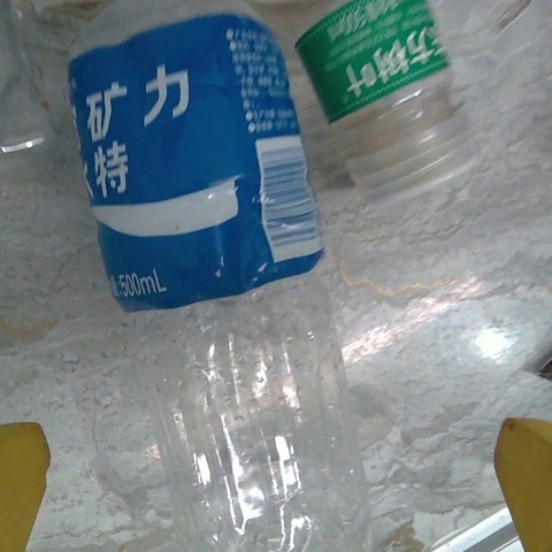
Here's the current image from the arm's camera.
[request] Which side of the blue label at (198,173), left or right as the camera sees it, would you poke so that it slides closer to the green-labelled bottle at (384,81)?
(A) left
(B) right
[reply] A
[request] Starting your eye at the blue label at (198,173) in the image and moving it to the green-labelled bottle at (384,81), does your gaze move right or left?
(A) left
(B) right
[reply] B
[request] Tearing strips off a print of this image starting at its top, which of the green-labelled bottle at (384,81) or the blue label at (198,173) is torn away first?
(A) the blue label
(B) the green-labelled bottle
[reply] B
